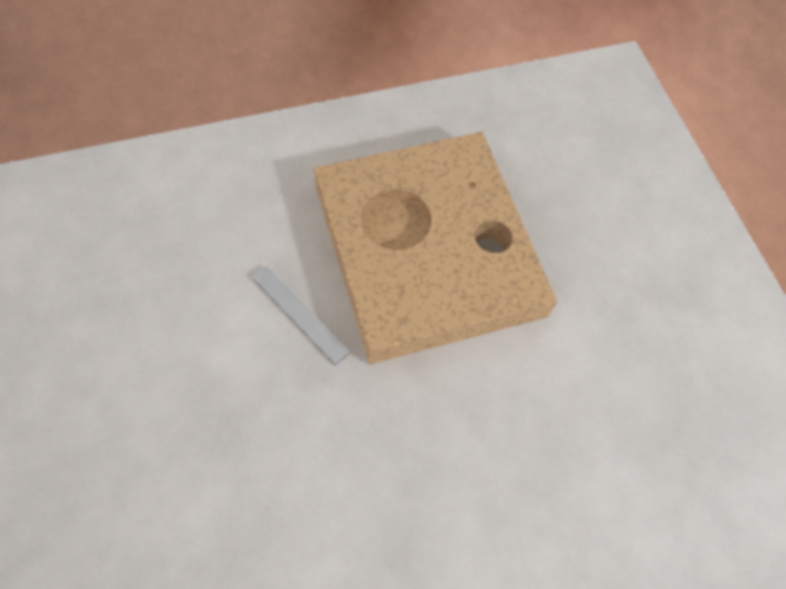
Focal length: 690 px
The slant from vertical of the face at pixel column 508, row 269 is 90°.
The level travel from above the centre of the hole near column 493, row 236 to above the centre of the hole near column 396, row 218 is 7.2 cm.
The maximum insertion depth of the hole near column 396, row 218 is 1.4 cm.
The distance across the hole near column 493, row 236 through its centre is 2.8 cm.
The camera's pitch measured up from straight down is 26°.
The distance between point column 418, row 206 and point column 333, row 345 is 12.7 cm.
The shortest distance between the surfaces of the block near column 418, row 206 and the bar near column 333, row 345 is 1.1 cm.
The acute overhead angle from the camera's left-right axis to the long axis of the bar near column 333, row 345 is 47°.
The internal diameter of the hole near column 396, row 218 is 5.2 cm.
